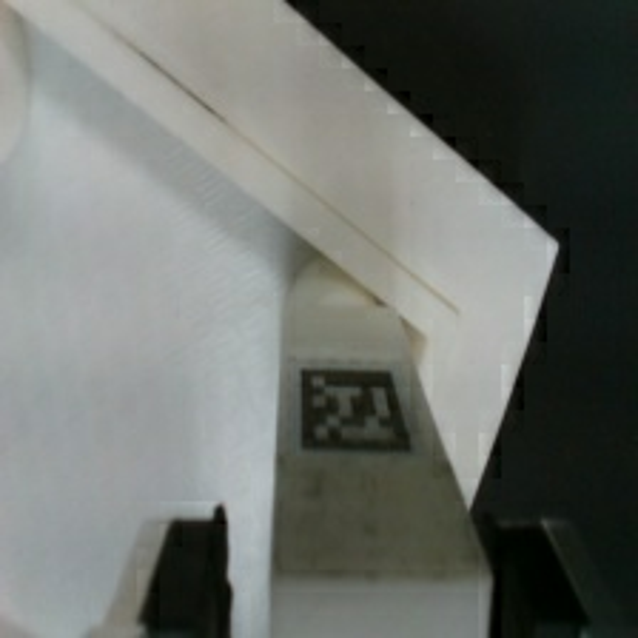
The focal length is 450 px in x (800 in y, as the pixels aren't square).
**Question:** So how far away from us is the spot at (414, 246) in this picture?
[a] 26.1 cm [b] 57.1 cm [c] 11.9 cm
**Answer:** c

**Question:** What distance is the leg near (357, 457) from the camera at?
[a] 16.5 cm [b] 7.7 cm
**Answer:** b

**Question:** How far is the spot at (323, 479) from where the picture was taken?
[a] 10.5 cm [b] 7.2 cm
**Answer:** b

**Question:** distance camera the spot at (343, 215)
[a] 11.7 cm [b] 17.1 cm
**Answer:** a

